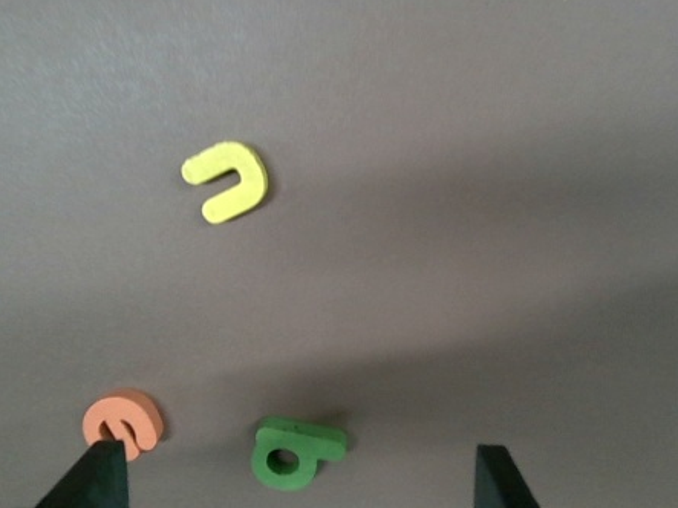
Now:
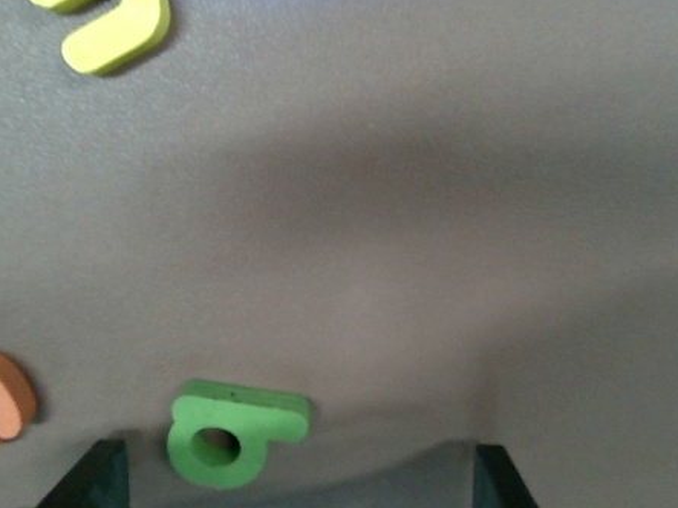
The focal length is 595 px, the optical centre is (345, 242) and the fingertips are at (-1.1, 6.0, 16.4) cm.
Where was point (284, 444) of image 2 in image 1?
[329, 461]
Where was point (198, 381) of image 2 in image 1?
[273, 417]
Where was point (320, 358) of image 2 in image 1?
[356, 404]
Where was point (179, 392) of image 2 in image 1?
[261, 424]
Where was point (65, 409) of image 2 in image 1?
[183, 432]
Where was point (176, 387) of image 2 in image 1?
[259, 421]
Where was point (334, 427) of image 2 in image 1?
[364, 451]
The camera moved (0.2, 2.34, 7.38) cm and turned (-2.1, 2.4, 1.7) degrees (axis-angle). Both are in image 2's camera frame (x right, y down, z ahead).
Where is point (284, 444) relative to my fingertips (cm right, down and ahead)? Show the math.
In image 1: (329, 461)
Lens distortion: small
Without the rotation = (329, 461) rotated by (2.1, -2.4, -1.7) degrees = (310, 438)
Disparity in x = 310 - 284 = 26 px
Pixels from centre = 310 - 345 = -35 px
Depth = (focal length * move right - pixels from centre * move ahead) / disparity = (595 * 0.2 - (-35) * 7.38) / 26 = (119 - (-258.3)) / 26 = 377.3 / 26 = 14.5 cm
Right of the camera = (x - centre x) * depth / focal length = (284 - 345) * 14.5 / 595 = -1.5 cm
Down from the camera = (y - centre y) * depth / focal length = (444 - 242) * 14.5 / 595 = 4.9 cm
Offset = (right, down, depth) - fingertips = (-1.5, 4.9, 14.5) - (-1.1, 6.0, 16.4) = (-0.4, -1.1, -1.9) cm
Between the fingers? maybe
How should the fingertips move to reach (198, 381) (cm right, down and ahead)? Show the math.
In image 1: (273, 417)
Lens distortion: small
Without the rotation = (273, 417) rotated by (2.1, -2.4, -1.7) degrees = (253, 397)
Disparity in x = 253 - 198 = 55 px
Pixels from centre = 253 - 345 = -92 px
Depth = (focal length * move right - pixels from centre * move ahead) / disparity = (595 * 0.2 - (-92) * 7.38) / 55 = (119 - (-678.96)) / 55 = 797.96 / 55 = 14.5 cm
Right of the camera = (x - centre x) * depth / focal length = (198 - 345) * 14.5 / 595 = -3.6 cm
Down from the camera = (y - centre y) * depth / focal length = (381 - 242) * 14.5 / 595 = 3.4 cm
Offset = (right, down, depth) - fingertips = (-3.6, 3.4, 14.5) - (-1.1, 6.0, 16.4) = (-2.5, -2.6, -1.9) cm
Between the fingers? no
